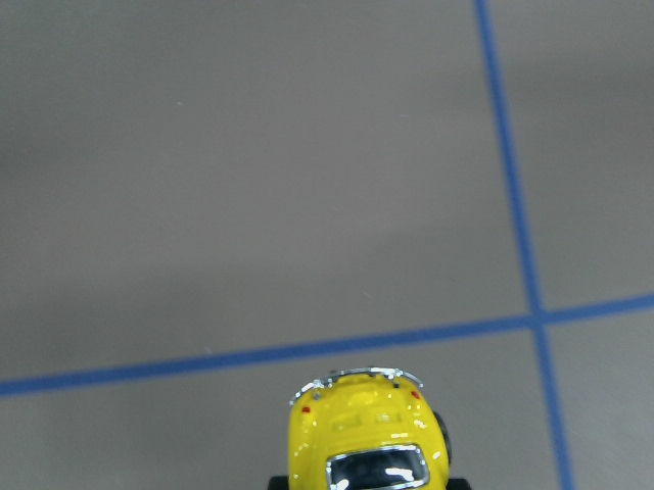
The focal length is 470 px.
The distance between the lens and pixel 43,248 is 32.1 centimetres.
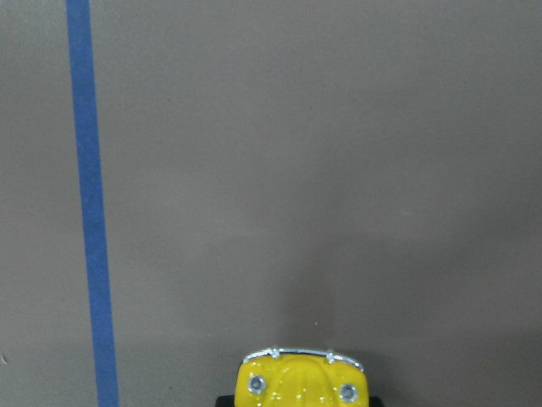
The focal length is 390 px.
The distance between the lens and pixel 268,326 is 18.0 centimetres.
